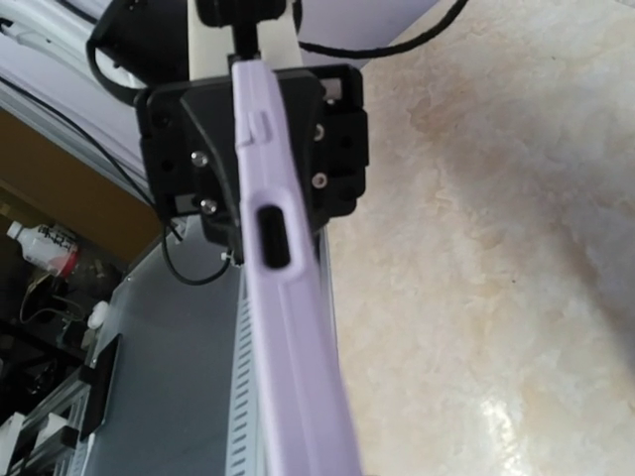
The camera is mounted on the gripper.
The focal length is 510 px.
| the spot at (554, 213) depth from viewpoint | 297 mm. |
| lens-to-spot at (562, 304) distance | 261 mm. |
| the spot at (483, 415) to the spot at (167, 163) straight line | 209 mm. |
